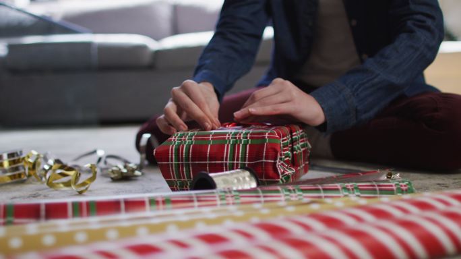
1. depth of the shirt cuff @ (x=336, y=106)
Report lengths in feet. Tell me briefly.
Estimated at 4.7ft.
2. Depth to the ribbon spool @ (x=226, y=180), please. Report lengths in feet. Answer in a sentence.
I'd say 3.6ft.
3. What's the distance from my viewpoint to the sofa cushion @ (x=79, y=52) (feet)? Tell me briefly.
Close to 10.5ft.
4. Could you estimate how far the point at (x=73, y=100) is from the camera (feet)? Tell me briefly.
Looks like 10.6ft.
5. How much farther off is the point at (x=187, y=17) than the point at (x=160, y=99) (feet)? Tell me briefly.
Around 1.8ft deeper.
